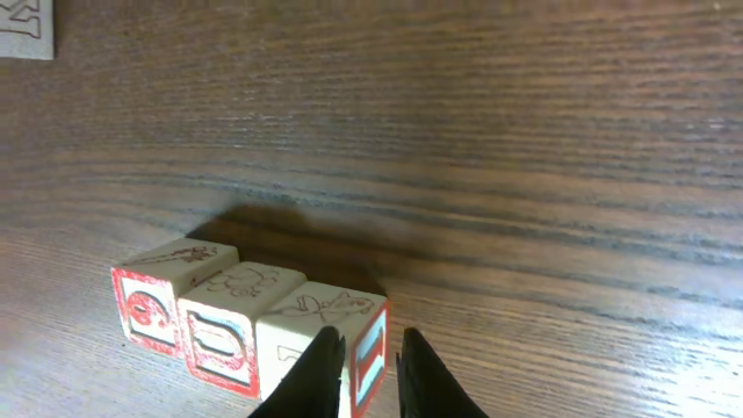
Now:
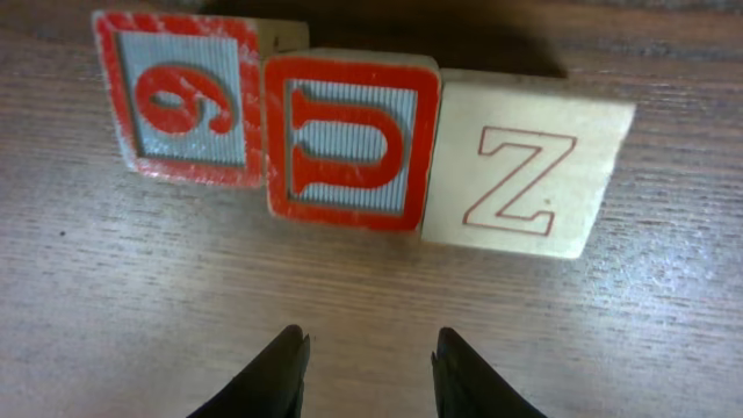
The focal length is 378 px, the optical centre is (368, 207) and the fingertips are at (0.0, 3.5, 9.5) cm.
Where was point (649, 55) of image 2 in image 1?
[428, 287]
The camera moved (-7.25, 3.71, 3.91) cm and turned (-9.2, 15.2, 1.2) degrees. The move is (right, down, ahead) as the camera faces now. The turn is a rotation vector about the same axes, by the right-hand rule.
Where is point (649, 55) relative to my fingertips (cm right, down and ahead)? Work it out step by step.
Same point in image 1: (428, 287)
Lens distortion: small
With the camera's turn undone = (428, 287) rotated by (9.2, -15.2, -1.2) degrees = (328, 224)
Shift in x = 328 - 649 = -321 px
Pixels from centre = 328 - 368 = -40 px
Depth = (focal length · move right - pixels from centre · move ahead) / shift = (378 · (-7.25) - (-40) · 3.91) / (-321) = (-2740.5 - (-156.4)) / (-321) = -2584.1 / (-321) = 8.1 cm
Right of the camera = (x - centre x) · depth / focal length = (649 - 368) · 8.1 / 378 = 6.0 cm
Down from the camera = (y - centre y) · depth / focal length = (55 - 207) · 8.1 / 378 = -3.3 cm
Offset = (right, down, depth) - fingertips = (6.0, -3.3, 8.1) - (0.0, 3.5, 9.5) = (6.0, -6.8, -1.4) cm
Between the fingers? no
